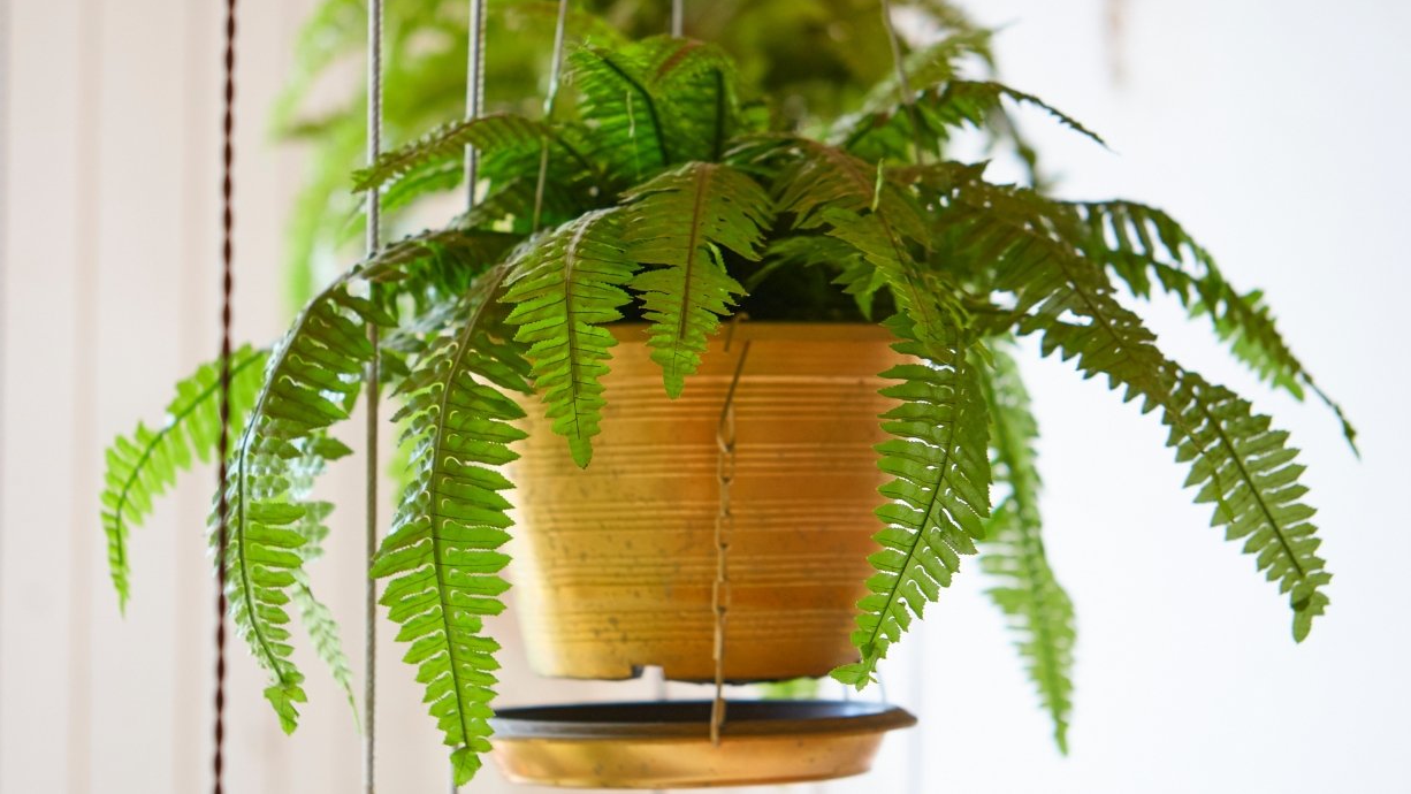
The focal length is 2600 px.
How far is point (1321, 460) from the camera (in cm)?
175.7
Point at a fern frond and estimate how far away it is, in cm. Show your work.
Pixel: (458, 516)
Edges: (458, 781), (487, 273)
Size in pixels = √((487 - 458)² + (781 - 273)²) = 509 px
Actual size ≈ 22.9 cm
Depth = focal length × actual size / size in pixels = 2600 × 22.9 / 509 = 117.0 cm
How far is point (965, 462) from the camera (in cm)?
115.3
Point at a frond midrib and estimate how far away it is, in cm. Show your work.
Pixel: (435, 531)
Edges: (462, 741), (498, 281)
Size in pixels = √((498 - 462)² + (741 - 281)²) = 461 px
Actual size ≈ 21.3 cm
Depth = focal length × actual size / size in pixels = 2600 × 21.3 / 461 = 120.1 cm
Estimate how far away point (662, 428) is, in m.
1.283
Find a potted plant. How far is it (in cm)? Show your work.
Pixel: (656, 383)
Edges: (113, 448), (1264, 319)
Size in pixels = √((1264 - 113)² + (448 - 319)²) = 1158 px
Actual size ≈ 56.9 cm
Depth = focal length × actual size / size in pixels = 2600 × 56.9 / 1158 = 127.8 cm
